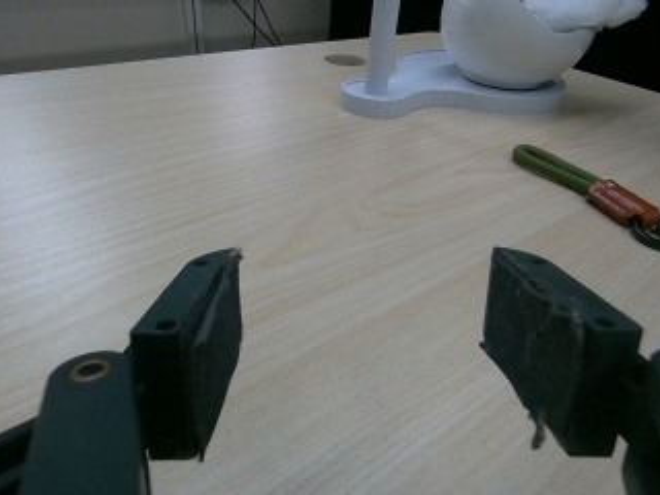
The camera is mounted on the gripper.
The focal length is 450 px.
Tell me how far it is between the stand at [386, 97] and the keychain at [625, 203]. approx. 19.1 centimeters
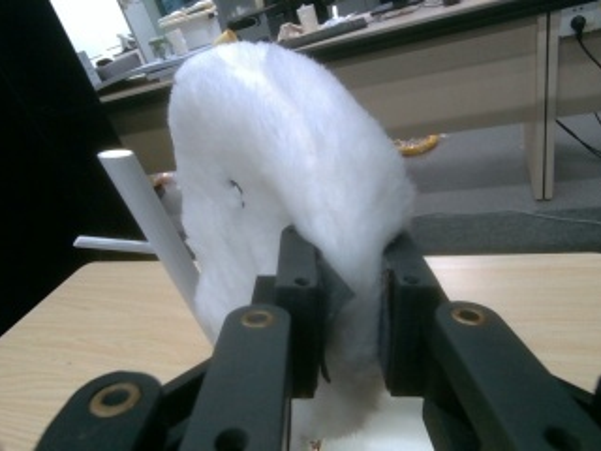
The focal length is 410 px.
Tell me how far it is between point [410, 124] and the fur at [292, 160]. approx. 160.8 centimeters
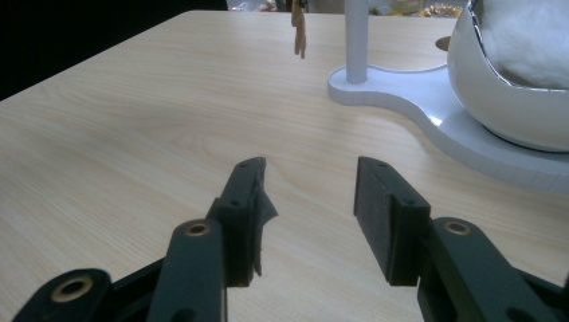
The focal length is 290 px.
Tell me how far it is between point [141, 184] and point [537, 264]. approx. 27.8 centimeters
